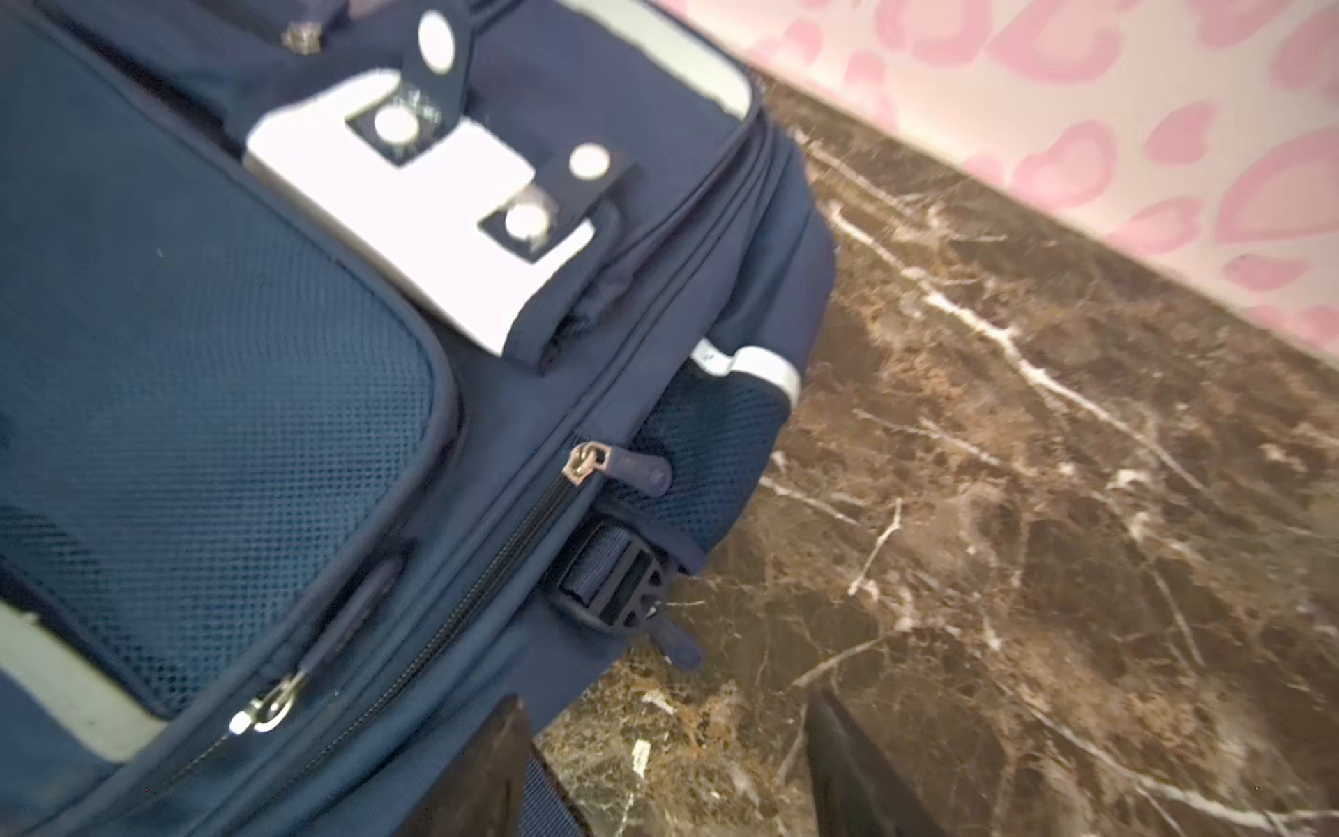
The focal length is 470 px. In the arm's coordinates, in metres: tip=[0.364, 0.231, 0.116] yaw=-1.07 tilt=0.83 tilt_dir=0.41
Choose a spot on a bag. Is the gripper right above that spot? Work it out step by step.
Bag: pixel (356, 513)
Going straight down, the gripper lands at: (631, 645)
Error right in the picture ~ -0.069 m
Error up in the picture ~ 0.033 m
Picture right, in the arm's axes = (cos(yaw), sin(yaw)) = (cos(-1.07), sin(-1.07)) = (0.480, -0.877)
Picture up, in the arm's axes = (-sin(yaw), cos(yaw)) = (0.877, 0.480)
Move = error right * picture right + error up * picture up = -0.069 * (0.480, -0.877) + 0.033 * (0.877, 0.480) = (-0.004, 0.076) m
New position = tip + move = (0.364, 0.231) + (-0.004, 0.076) = (0.360, 0.307) m
Length of the move = sqrt((-0.004)**2 + 0.076**2) = 0.076 m
Lined up (within 0.02 m)? 0.076 >= 0.02, so no
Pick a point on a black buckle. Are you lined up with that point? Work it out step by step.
Black buckle: pixel (630, 597)
Going straight down, the gripper lands at: (631, 645)
Error right in the picture ~ -0.003 m
Error up in the picture ~ 0.017 m
Picture right, in the arm's axes = (cos(yaw), sin(yaw)) = (cos(-1.07), sin(-1.07)) = (0.480, -0.877)
Picture up, in the arm's axes = (-sin(yaw), cos(yaw)) = (0.877, 0.480)
Move = error right * picture right + error up * picture up = -0.003 * (0.480, -0.877) + 0.017 * (0.877, 0.480) = (0.013, 0.011) m
New position = tip + move = (0.364, 0.231) + (0.013, 0.011) = (0.377, 0.242) m
Length of the move = sqrt(0.013**2 + 0.011**2) = 0.017 m
Lined up (within 0.02 m)? 0.017 < 0.02, so yes
